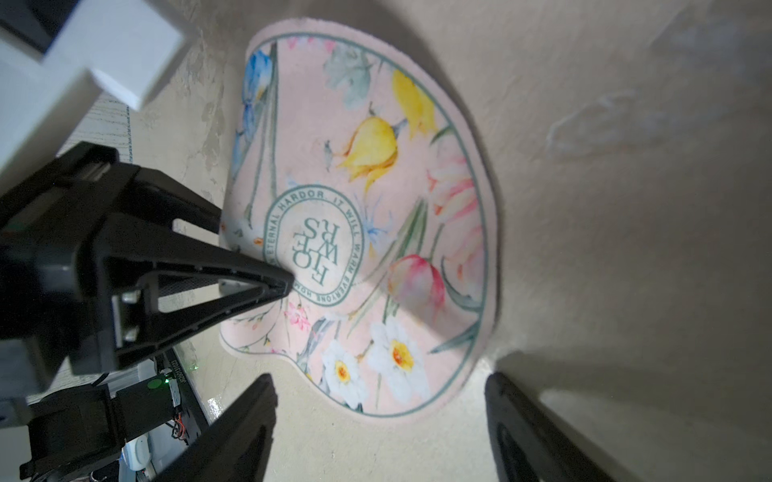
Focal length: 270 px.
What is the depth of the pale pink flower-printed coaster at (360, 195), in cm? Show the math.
Actual size ≈ 16.8 cm
Edges: (337, 404), (391, 47)
Size in pixels = sqrt((391 - 337)^2 + (404 - 47)^2) = 361 px
Depth = focal length * actual size / size in pixels = 270 * 16.8 / 361 = 12.6 cm
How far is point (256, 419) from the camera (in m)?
0.082
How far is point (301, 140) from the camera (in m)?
0.125
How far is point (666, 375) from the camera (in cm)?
7.0
